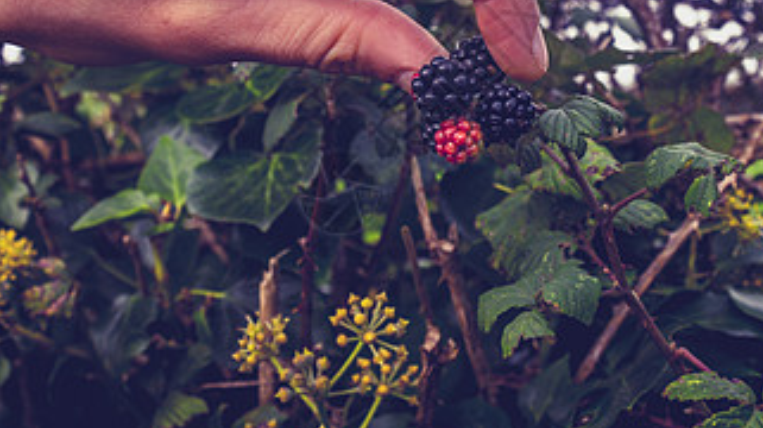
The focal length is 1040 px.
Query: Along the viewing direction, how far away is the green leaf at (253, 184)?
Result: About 312 mm from the camera.
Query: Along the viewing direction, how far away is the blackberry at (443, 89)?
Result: About 244 mm from the camera.
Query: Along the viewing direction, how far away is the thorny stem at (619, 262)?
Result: About 242 mm from the camera.
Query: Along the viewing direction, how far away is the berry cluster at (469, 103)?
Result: About 242 mm from the camera.
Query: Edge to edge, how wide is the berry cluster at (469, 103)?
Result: 28 mm
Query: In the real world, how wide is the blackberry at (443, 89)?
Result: About 15 mm.
